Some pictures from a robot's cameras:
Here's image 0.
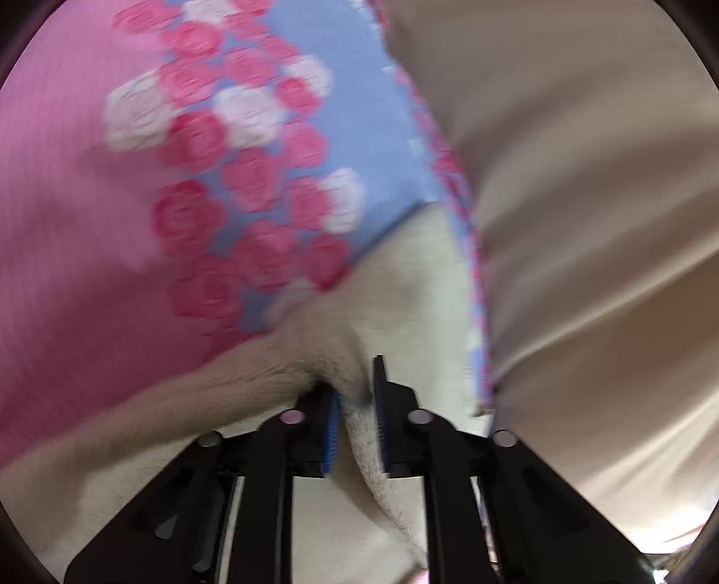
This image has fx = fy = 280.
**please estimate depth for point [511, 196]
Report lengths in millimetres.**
298 mm

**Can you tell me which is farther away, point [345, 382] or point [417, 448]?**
Point [345, 382]

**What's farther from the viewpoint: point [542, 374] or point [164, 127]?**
Point [542, 374]

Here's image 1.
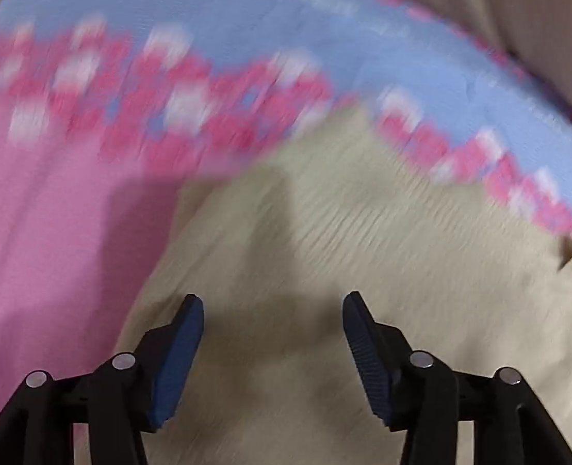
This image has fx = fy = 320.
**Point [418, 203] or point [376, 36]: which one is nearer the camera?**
Point [418, 203]

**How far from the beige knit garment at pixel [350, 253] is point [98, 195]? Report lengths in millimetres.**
141 mm

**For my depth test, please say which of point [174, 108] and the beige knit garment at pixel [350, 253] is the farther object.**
Point [174, 108]

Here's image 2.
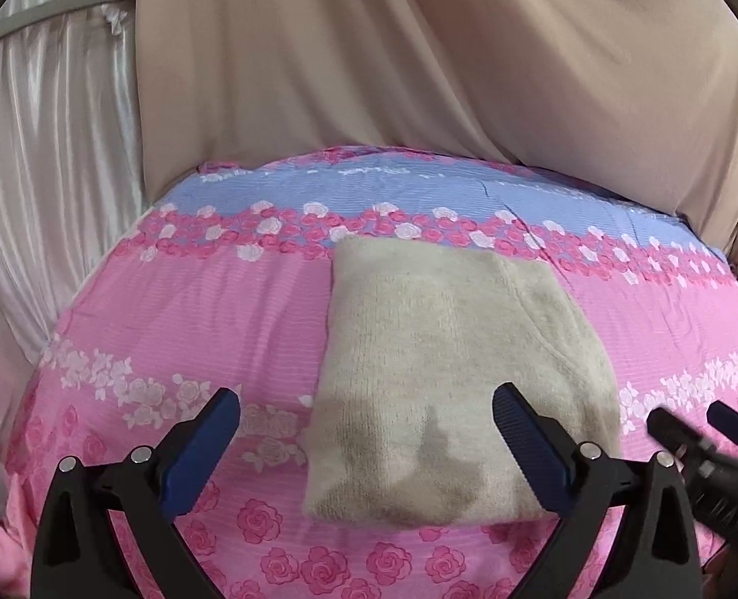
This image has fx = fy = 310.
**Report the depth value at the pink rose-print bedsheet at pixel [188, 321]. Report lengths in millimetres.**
289 mm

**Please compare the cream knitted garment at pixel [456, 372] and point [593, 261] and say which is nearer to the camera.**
The cream knitted garment at pixel [456, 372]

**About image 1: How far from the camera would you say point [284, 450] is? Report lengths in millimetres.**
111 mm

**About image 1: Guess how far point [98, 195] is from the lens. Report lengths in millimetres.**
157 mm

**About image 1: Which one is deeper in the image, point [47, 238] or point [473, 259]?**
Point [473, 259]

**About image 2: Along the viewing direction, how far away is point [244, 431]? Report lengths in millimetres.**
226 mm

